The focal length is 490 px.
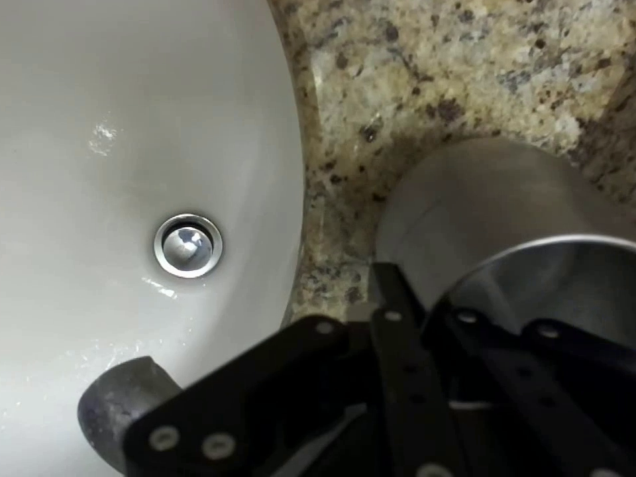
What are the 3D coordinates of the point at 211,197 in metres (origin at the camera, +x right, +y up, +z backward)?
(-0.077, 0.030, -0.354)

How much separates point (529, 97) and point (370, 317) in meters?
0.157

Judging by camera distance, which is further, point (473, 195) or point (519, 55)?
point (519, 55)

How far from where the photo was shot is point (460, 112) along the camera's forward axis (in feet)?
0.734

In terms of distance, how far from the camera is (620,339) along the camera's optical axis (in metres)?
0.168

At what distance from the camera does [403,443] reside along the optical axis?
0.074 metres

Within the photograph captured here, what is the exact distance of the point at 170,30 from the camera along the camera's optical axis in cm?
29.9

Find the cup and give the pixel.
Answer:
(491, 198)

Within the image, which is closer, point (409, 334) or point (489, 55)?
point (409, 334)

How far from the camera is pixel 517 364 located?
99mm

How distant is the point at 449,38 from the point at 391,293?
0.130 m

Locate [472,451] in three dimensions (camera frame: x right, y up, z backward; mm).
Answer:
(27, -37, -84)

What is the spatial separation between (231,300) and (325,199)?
0.181 m

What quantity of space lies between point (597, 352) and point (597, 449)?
4.4cm

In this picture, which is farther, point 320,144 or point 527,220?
point 320,144

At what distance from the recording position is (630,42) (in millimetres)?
230

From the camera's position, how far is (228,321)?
0.376 metres

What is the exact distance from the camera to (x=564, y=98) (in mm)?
232
